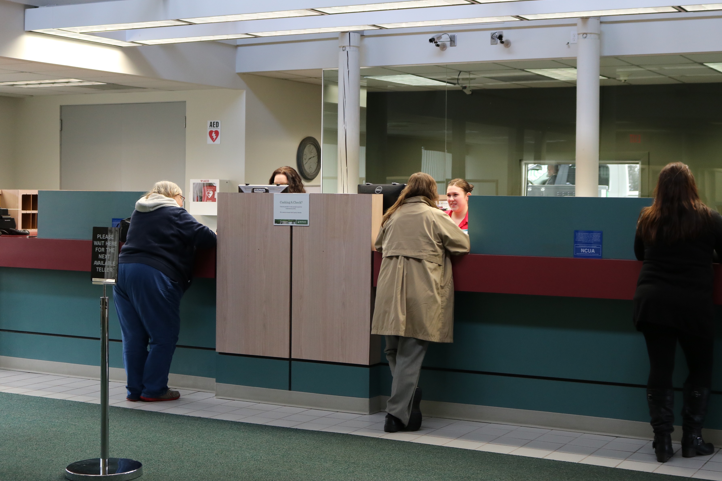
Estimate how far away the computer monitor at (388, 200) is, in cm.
533.2
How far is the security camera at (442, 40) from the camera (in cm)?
844.5
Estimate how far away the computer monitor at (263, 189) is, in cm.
572.7
